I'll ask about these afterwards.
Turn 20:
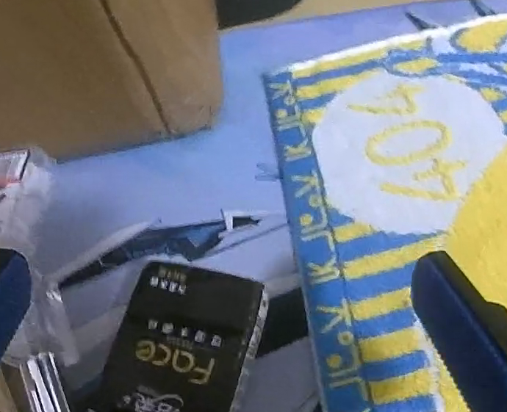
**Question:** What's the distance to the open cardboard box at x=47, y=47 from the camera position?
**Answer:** Somewhere near 0.157 metres.

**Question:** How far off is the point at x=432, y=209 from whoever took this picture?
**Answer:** The point at x=432, y=209 sits about 0.174 metres away.

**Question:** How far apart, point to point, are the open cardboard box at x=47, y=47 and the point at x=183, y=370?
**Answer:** I'd say 0.131 metres.

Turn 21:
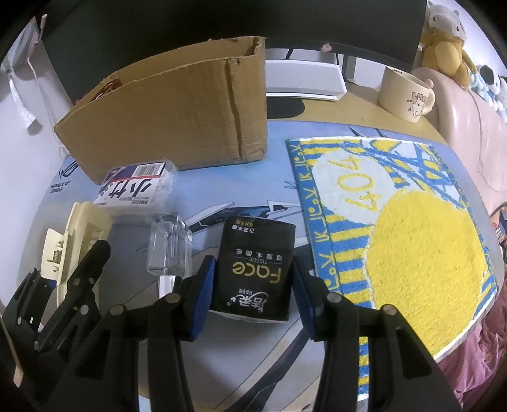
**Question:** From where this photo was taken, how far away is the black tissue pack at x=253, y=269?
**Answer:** I'd say 0.110 metres.

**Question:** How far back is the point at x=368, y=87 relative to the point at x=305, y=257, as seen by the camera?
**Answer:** The point at x=368, y=87 is 0.189 metres farther back.

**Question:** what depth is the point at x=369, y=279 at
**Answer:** Depth: 0.117 metres.

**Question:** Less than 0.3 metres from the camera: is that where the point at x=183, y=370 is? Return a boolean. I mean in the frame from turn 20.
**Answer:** true

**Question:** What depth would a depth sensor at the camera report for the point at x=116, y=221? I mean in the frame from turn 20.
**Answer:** The depth is 0.203 metres.

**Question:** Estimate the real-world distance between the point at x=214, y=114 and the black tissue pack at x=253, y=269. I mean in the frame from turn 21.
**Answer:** They're about 0.112 metres apart.

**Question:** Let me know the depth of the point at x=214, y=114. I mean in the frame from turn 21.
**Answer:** Roughly 0.131 metres.

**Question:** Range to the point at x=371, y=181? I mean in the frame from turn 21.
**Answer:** Close to 0.165 metres.

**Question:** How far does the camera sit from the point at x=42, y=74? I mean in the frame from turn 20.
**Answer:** Its depth is about 0.168 metres.

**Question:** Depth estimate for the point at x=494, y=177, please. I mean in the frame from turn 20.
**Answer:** The depth is 0.174 metres.

